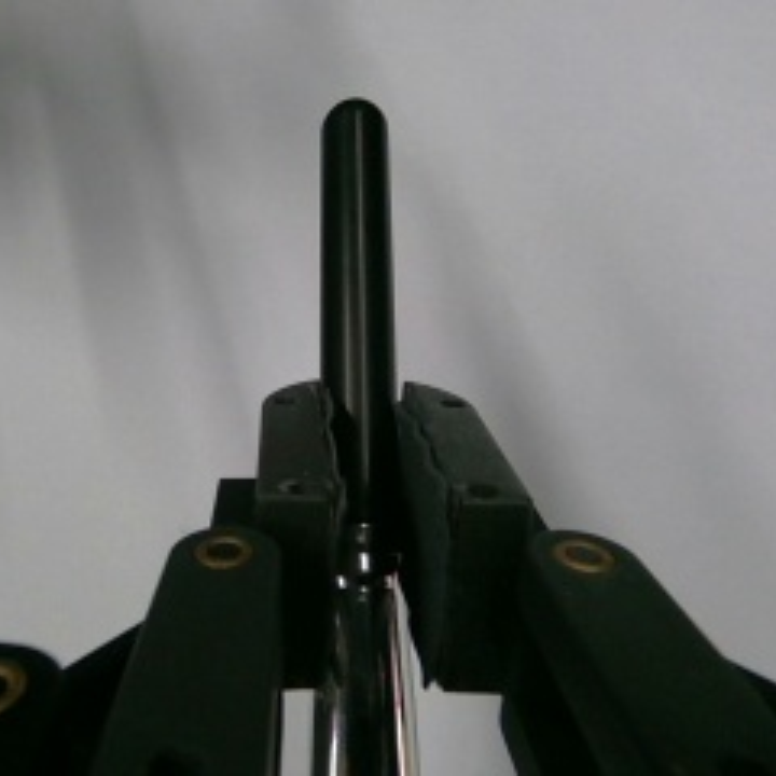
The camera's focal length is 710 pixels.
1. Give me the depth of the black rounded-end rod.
about 9.2 cm
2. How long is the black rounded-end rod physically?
about 5.9 cm
